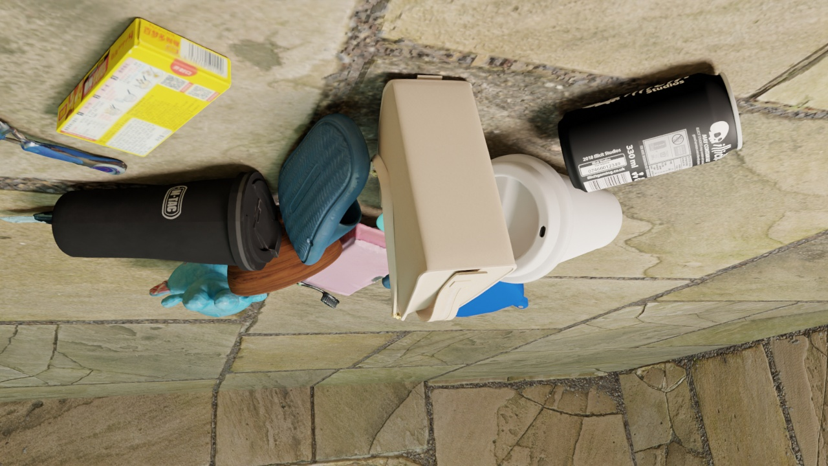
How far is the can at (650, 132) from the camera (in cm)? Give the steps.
Edges: (563, 156), (737, 108)
Physical size across the line of sight ≈ 16.8 cm
Size in the image = sqrt((737 - 563)^2 + (156 - 108)^2) = 180 px
Focal length ≈ 590 px
Distance from the camera = focal length * physical size / size in the image = 590 * 16.8 / 180 = 55.1 cm
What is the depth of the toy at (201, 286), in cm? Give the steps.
Edges: (165, 280), (264, 300)
Physical size across the line of sight ≈ 14.0 cm
Size in the image = sqrt((264 - 165)^2 + (300 - 280)^2) = 101 px
Distance from the camera = focal length * physical size / size in the image = 590 * 14.0 / 101 = 81.8 cm
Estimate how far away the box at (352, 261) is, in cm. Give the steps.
Edges: (383, 232), (329, 292)
Physical size across the line of sight ≈ 11.6 cm
Size in the image = sqrt((383 - 329)^2 + (292 - 232)^2) = 81 px
Distance from the camera = focal length * physical size / size in the image = 590 * 11.6 / 81 = 84.5 cm
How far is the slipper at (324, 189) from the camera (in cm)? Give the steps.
Edges: (320, 119), (320, 258)
Physical size across the line of sight ≈ 14.2 cm
Size in the image = 258 - 119 = 139 px
Distance from the camera = focal length * physical size / size in the image = 590 * 14.2 / 139 = 60.3 cm
